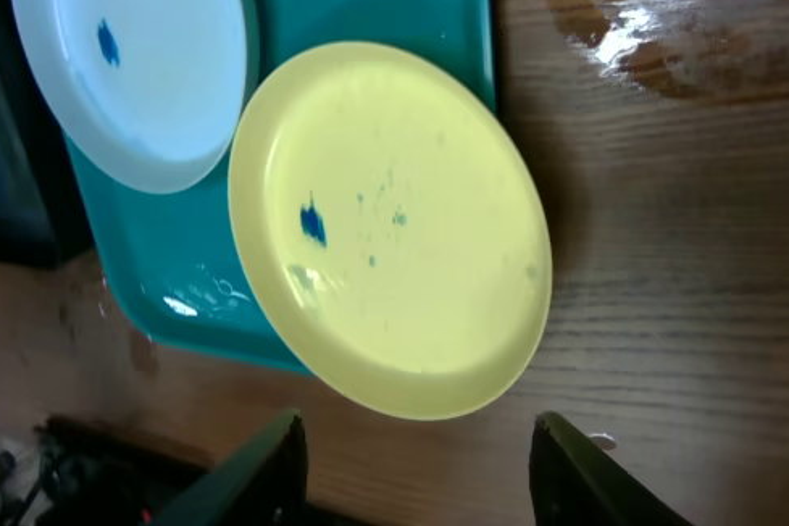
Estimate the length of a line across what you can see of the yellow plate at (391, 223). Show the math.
True size ≈ 17.8 cm
Edge pixels: (301, 54), (478, 407)
Size in the image = √((478 − 301)² + (407 − 54)²) = 395 px
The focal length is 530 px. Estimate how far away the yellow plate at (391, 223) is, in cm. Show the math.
Depth = focal length × true size / size in the image = 530 × 17.8 / 395 = 23.9 cm
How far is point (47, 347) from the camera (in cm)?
49.7
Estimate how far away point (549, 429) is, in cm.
8.4
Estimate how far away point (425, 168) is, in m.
0.236
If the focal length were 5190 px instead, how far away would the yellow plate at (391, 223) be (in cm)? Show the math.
Depth = focal length × true size / size in the image = 5190 × 17.8 / 395 = 233.9 cm
